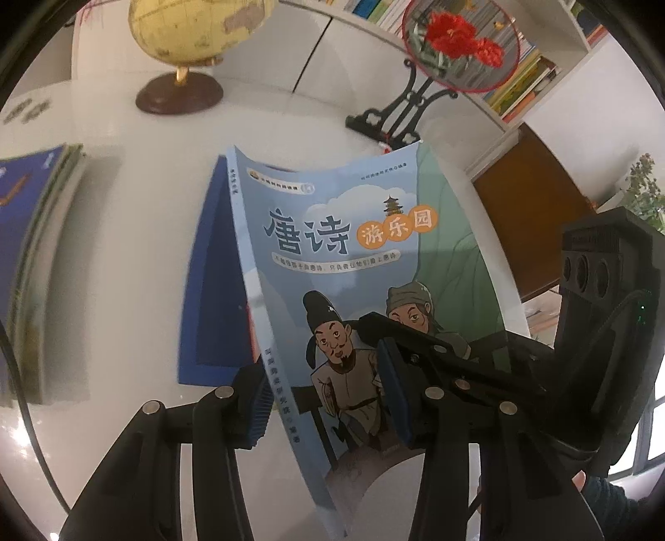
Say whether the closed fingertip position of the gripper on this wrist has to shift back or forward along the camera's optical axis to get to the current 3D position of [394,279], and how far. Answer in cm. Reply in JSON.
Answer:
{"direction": "forward", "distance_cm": 3.6}

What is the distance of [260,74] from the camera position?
0.335 m

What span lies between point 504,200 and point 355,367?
1.952 feet

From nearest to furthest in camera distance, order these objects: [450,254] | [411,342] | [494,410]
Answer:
[494,410] → [411,342] → [450,254]

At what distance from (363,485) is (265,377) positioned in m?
0.092

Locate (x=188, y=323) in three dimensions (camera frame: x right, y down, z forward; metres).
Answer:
(-0.100, 0.033, 0.159)

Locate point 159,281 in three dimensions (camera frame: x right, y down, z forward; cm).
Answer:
(-13.0, 0.3, 16.3)

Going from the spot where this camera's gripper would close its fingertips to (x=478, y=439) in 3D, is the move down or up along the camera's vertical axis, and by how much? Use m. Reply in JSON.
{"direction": "down", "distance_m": 0.018}

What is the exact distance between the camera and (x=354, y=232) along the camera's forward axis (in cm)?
18.3

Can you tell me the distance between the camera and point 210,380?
150 millimetres

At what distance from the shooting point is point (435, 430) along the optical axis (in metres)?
0.062

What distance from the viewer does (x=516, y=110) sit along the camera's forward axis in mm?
399

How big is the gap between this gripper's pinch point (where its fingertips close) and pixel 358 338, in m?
0.022

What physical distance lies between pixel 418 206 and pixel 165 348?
0.679 ft

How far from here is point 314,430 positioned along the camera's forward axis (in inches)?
4.20

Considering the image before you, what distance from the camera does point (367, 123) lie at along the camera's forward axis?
0.394 metres

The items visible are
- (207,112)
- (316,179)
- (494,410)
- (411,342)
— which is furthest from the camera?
(207,112)

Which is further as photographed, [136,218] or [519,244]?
[519,244]

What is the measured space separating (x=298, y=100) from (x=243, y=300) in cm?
37.9

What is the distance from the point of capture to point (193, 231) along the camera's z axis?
0.193 m

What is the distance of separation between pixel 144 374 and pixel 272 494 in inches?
4.80

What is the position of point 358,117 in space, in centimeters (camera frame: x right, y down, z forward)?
(5.0, -28.2, 38.8)

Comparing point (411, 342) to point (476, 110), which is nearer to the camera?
point (411, 342)

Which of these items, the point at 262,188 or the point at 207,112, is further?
the point at 207,112

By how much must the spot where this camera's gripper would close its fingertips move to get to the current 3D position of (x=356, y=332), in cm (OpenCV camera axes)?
(1.6, -0.3, 1.6)

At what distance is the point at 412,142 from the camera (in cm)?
42.5

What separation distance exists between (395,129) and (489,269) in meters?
0.306
